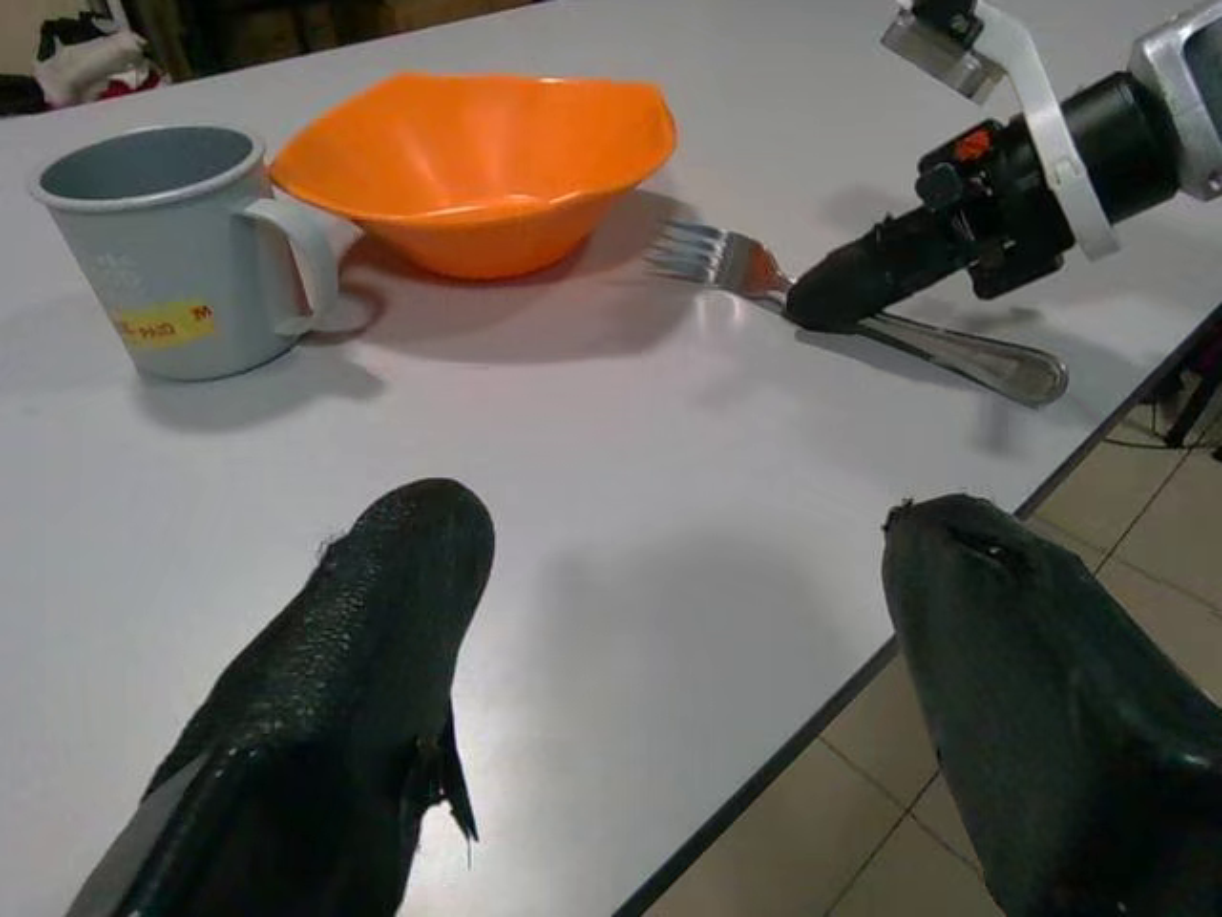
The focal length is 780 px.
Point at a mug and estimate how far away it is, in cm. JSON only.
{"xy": [161, 247], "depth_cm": 26.3}
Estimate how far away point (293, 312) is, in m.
0.311
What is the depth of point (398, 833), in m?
0.070
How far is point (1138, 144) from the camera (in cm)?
24.2
